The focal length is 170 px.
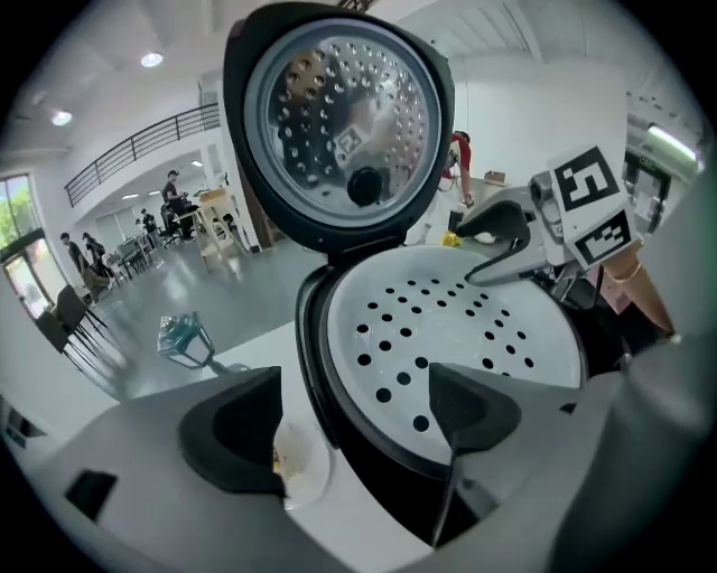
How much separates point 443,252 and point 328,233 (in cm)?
15.0

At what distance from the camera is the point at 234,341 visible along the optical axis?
40.47 inches

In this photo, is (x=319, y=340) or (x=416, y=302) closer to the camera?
(x=319, y=340)

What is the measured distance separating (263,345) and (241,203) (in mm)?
1922

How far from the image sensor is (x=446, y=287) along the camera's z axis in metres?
0.165

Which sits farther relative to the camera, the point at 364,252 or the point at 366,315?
the point at 364,252

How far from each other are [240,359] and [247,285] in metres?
1.406

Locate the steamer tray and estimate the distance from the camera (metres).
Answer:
(447, 325), 0.136 metres

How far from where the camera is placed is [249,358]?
1.013 ft

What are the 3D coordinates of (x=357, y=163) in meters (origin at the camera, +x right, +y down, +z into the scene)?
(-0.001, -0.133, 0.162)

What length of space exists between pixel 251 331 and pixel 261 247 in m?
1.212

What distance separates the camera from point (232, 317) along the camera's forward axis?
3.871 feet

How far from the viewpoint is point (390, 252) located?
20.4 cm

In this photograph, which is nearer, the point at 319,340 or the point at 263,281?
the point at 319,340

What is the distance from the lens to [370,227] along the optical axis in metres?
0.210

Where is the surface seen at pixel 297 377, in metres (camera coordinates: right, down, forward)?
(-0.111, 0.167, 0.275)

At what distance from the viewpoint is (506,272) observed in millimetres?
144

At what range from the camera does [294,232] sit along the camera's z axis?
0.513 feet
